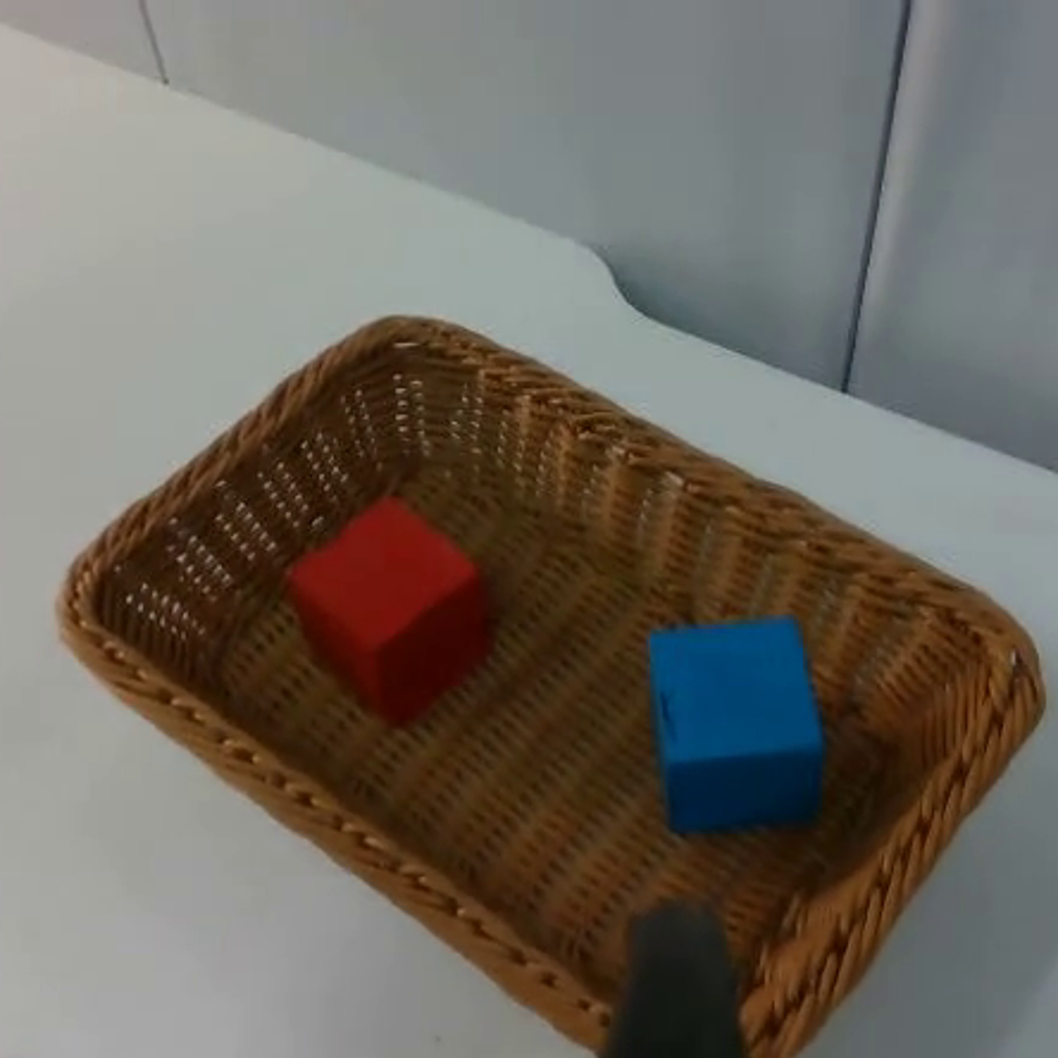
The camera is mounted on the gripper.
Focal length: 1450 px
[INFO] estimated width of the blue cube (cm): 5.0
